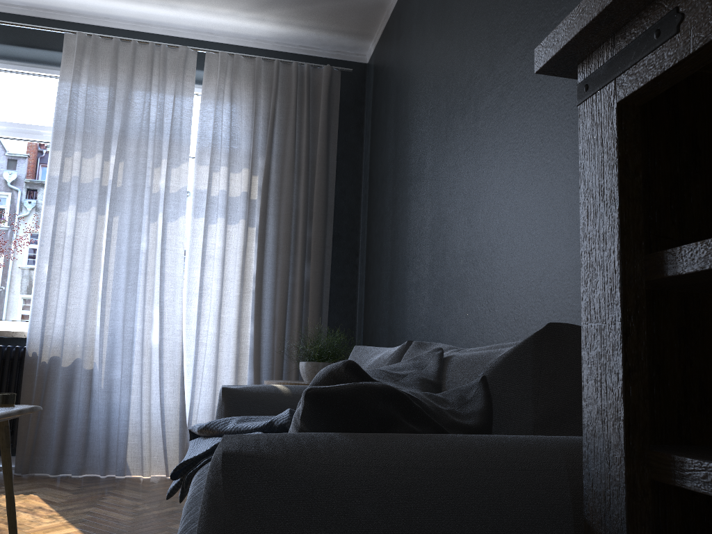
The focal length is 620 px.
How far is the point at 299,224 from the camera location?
4.11 m

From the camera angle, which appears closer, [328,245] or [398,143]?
[398,143]

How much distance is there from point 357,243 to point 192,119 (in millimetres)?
1393

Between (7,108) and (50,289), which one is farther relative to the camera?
(7,108)

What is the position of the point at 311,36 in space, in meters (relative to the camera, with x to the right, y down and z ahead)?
(-0.31, -1.70, 4.36)

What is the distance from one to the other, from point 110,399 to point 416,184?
224 cm

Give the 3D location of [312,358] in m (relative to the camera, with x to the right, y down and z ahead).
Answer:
(-0.23, 0.43, 3.27)

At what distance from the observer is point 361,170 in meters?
4.48

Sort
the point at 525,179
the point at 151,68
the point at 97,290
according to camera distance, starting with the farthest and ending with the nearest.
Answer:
1. the point at 151,68
2. the point at 97,290
3. the point at 525,179

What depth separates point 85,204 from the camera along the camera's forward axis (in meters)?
3.85

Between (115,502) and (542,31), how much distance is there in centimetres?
278

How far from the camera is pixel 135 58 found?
13.3ft

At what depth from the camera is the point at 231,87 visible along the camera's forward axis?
4.18 meters

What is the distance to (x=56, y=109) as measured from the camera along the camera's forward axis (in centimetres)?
394

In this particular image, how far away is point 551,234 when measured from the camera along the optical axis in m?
1.76

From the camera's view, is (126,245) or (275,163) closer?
(126,245)

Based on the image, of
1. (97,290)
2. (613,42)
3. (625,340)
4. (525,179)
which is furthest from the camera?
(97,290)

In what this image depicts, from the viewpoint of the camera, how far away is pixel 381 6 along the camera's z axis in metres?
3.96

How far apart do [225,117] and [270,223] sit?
0.79 metres

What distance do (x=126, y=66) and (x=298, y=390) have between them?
2.57 meters

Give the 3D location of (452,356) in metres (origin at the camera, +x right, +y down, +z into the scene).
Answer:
(0.25, 0.20, 1.58)

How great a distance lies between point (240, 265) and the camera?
13.2 ft

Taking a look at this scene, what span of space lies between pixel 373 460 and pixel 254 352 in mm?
3194
